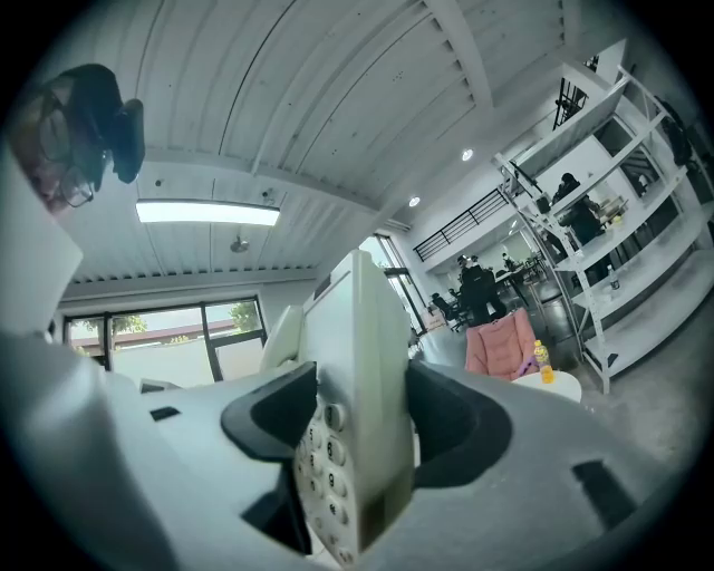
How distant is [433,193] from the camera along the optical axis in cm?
675.5

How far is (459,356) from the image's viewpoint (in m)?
2.631

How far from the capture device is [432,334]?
509.3 cm

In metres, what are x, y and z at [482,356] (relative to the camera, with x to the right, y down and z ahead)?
(1.188, 0.743, 1.323)

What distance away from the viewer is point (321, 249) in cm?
298.2

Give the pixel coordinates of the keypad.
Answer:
[325,462]

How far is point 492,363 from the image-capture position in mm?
1235

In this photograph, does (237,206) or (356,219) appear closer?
(237,206)

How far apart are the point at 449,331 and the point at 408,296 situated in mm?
2241

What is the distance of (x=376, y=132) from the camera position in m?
1.331

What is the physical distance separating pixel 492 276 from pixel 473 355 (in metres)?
1.163

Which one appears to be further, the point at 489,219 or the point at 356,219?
the point at 489,219

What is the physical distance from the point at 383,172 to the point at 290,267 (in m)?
2.294

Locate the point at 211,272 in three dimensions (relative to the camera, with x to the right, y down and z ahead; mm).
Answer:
(-2306, -104, 2123)

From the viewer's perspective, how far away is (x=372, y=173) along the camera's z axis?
1835 mm

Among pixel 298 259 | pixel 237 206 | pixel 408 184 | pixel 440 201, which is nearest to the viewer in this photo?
pixel 237 206

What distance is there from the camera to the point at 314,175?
156.4 centimetres

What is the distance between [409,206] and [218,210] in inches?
291.82
